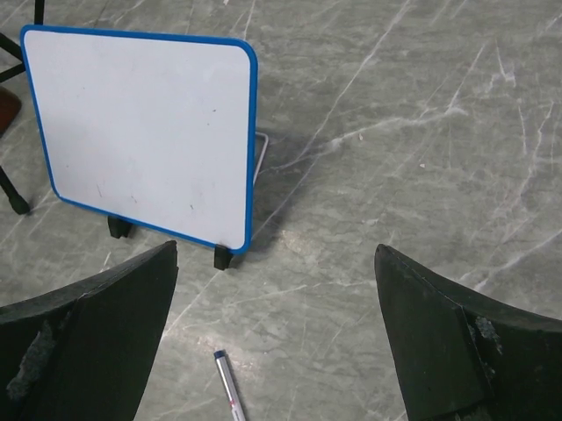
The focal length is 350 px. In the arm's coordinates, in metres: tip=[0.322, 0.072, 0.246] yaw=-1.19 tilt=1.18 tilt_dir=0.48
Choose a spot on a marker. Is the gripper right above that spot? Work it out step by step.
Marker: at (221, 361)
Going straight down, the gripper lands at: (338, 288)
Error right in the image ≈ -0.126 m
Error up in the image ≈ -0.076 m
Image right, in the arm's axes = (cos(yaw), sin(yaw)) = (cos(-1.19), sin(-1.19)) = (0.372, -0.928)
Image up, in the arm's axes = (-sin(yaw), cos(yaw)) = (0.928, 0.372)
Move = error right * image right + error up * image up = -0.126 * (0.372, -0.928) + (-0.076) * (0.928, 0.372) = (-0.117, 0.089) m
Goal = tip + move = (0.322, 0.072) + (-0.117, 0.089) = (0.205, 0.161) m
Distance to move = sqrt((-0.117)^2 + 0.089^2) = 0.147 m
Lined up (within 0.02 m)? 0.147 >= 0.02, so no
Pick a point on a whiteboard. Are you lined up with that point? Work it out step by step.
Whiteboard: at (147, 114)
Going straight down, the gripper lands at: (338, 288)
Error right in the image ≈ -0.177 m
Error up in the image ≈ 0.170 m
Image right, in the arm's axes = (cos(yaw), sin(yaw)) = (cos(-1.19), sin(-1.19)) = (0.372, -0.928)
Image up, in the arm's axes = (-sin(yaw), cos(yaw)) = (0.928, 0.372)
Move = error right * image right + error up * image up = -0.177 * (0.372, -0.928) + 0.170 * (0.928, 0.372) = (0.092, 0.227) m
Goal = tip + move = (0.322, 0.072) + (0.092, 0.227) = (0.414, 0.299) m
Distance to move = sqrt(0.092^2 + 0.227^2) = 0.245 m
Lined up (within 0.02 m)? 0.245 >= 0.02, so no
